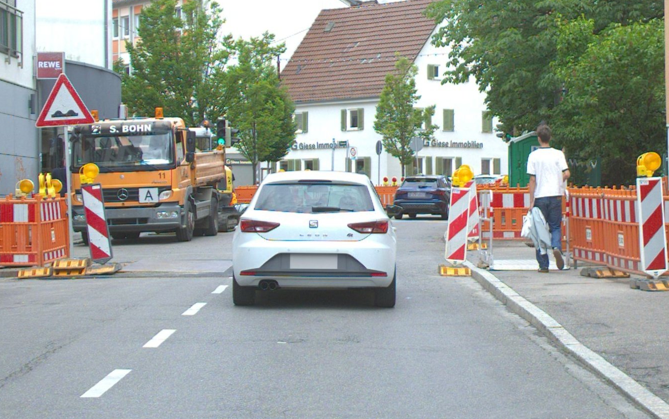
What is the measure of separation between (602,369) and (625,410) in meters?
2.29

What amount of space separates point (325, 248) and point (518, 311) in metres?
2.45

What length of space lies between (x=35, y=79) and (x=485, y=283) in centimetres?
2281

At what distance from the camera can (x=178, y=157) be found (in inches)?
1408

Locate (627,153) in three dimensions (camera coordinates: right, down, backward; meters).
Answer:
(5.29, -1.01, -30.82)

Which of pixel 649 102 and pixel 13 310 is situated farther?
pixel 649 102

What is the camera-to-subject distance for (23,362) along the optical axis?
13219 mm

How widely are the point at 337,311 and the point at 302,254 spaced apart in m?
0.79

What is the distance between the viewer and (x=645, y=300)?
1778cm

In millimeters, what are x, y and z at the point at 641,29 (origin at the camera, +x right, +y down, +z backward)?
(5545, -3225, -30882)

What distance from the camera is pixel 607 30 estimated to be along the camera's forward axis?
103 ft

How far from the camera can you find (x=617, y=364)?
13.1 m

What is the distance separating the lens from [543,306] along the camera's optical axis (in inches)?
694

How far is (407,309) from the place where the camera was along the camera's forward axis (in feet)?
57.9

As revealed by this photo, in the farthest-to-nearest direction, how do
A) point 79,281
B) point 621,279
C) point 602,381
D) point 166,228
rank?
1. point 166,228
2. point 79,281
3. point 621,279
4. point 602,381

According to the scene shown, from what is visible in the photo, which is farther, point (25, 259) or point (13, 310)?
point (25, 259)

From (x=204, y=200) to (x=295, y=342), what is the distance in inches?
855

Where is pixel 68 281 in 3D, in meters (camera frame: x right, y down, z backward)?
(-3.55, 0.95, -22.90)

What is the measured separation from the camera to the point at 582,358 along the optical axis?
13.8 m

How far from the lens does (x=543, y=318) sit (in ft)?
55.7

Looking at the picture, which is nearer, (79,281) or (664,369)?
(664,369)

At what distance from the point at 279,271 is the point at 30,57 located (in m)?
26.7

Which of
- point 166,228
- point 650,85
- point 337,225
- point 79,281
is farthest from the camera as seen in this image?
point 166,228
